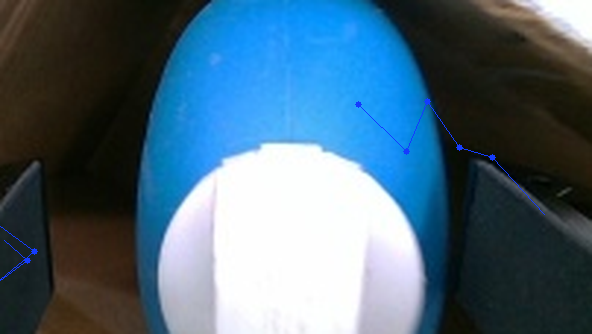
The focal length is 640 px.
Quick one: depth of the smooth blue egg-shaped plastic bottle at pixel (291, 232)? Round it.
9 cm
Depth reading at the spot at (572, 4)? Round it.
28 cm
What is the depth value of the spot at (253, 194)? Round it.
8 cm
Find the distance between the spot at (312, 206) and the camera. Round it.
9 cm
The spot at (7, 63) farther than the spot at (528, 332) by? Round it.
4 cm
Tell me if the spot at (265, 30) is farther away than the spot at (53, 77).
no
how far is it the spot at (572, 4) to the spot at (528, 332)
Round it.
22 cm
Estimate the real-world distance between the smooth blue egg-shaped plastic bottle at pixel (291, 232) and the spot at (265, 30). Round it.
3 cm
